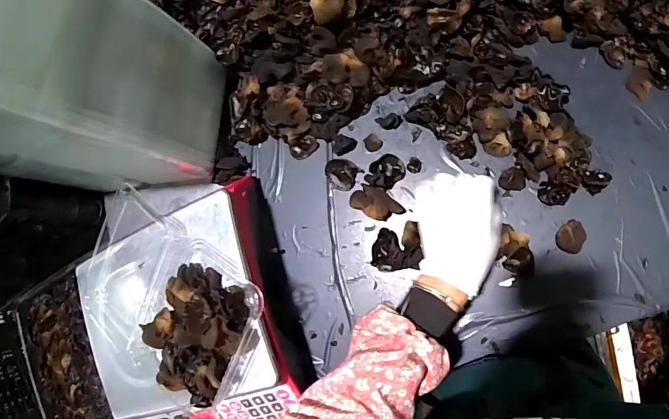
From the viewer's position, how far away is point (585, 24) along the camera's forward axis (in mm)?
437

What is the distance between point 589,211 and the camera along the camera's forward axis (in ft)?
1.42

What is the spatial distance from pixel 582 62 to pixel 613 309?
33.6cm

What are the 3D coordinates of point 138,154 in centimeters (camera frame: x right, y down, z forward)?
(-22.6, -6.7, 42.8)

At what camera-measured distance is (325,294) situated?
514 mm

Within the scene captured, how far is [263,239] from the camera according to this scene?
51.0cm

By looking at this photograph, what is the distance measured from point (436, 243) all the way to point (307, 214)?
18.9cm

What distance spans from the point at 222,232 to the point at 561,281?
398 millimetres

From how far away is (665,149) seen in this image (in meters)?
0.41

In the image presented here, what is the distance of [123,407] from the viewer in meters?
0.47

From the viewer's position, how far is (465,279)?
38.6 cm

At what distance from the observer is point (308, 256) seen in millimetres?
526

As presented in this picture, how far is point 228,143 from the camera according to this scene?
22.35 inches

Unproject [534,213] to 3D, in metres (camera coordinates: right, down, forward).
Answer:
(0.238, 0.001, 0.454)

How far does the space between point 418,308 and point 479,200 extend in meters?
0.13

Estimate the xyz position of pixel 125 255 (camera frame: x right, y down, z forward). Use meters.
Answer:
(-0.275, 0.045, 0.484)
